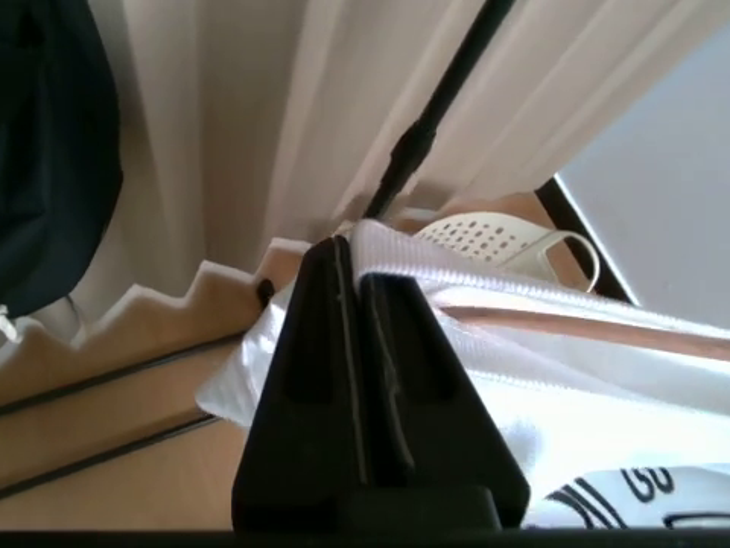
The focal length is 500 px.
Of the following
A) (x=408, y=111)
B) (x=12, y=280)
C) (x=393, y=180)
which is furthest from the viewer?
(x=408, y=111)

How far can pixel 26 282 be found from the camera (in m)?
0.43

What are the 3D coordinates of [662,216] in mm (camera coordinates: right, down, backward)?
(783, -152, -1394)

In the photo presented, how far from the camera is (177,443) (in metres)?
1.04

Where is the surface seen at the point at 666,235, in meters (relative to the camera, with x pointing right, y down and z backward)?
(0.799, -0.104, -1.401)

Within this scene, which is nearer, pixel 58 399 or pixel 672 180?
pixel 58 399

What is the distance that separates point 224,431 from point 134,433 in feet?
0.63

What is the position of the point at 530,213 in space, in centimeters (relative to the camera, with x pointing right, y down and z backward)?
(50.6, -18.7, -159.6)

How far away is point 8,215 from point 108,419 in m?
0.78

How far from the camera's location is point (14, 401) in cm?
96.5

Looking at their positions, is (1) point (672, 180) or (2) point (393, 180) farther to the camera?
(1) point (672, 180)

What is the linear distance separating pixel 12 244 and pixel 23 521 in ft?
2.69

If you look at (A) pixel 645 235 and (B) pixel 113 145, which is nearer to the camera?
(B) pixel 113 145

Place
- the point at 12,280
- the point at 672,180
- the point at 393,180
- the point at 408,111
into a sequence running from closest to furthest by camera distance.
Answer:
1. the point at 12,280
2. the point at 393,180
3. the point at 408,111
4. the point at 672,180

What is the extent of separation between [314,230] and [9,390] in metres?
0.75

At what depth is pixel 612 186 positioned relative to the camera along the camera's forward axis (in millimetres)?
1482

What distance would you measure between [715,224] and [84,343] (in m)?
1.53

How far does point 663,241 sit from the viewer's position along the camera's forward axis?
141.0cm

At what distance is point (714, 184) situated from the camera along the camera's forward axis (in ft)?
4.17

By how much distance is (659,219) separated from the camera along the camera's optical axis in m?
1.40

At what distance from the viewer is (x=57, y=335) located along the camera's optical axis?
1.04 metres

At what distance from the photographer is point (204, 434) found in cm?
106.2

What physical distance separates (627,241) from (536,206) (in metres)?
0.27
